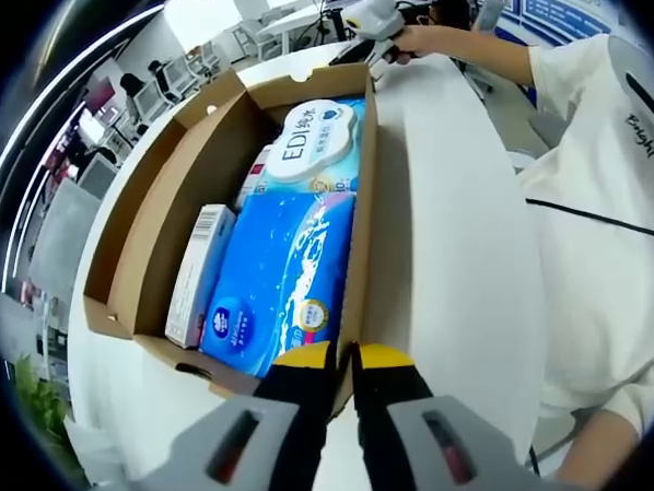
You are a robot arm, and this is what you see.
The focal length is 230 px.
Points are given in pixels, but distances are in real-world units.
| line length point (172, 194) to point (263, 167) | 4.0 in |
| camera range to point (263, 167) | 9.2 in |
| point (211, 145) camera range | 7.6 in |
